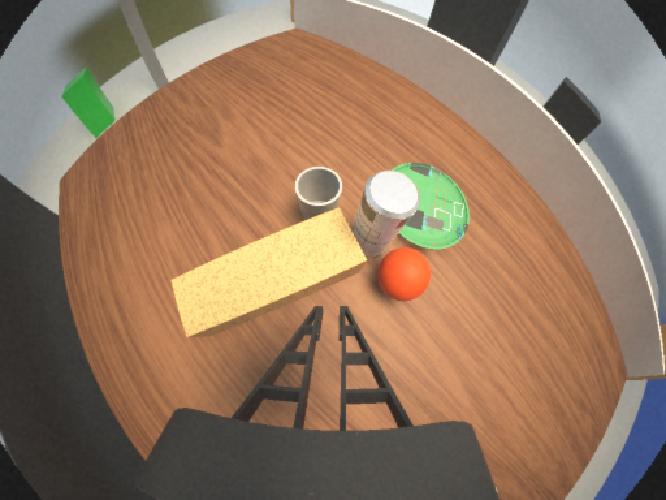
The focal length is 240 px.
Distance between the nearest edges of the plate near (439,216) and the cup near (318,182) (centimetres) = 6.8cm
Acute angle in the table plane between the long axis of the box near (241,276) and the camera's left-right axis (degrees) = 25°
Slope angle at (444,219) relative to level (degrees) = 0°
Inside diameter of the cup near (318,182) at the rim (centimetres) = 5.0cm
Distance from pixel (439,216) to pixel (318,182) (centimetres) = 19.6cm
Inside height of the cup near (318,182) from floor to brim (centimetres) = 7.1cm
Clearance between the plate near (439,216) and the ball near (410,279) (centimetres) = 2.6cm
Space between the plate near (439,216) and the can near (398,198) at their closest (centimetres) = 1.4cm
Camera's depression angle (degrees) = 71°
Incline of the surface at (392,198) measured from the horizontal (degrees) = 0°
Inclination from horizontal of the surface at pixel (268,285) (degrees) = 0°
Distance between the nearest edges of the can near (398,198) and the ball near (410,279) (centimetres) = 0.6cm
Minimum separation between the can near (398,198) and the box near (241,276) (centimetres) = 0.6cm
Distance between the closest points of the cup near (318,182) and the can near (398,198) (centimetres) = 2.7cm
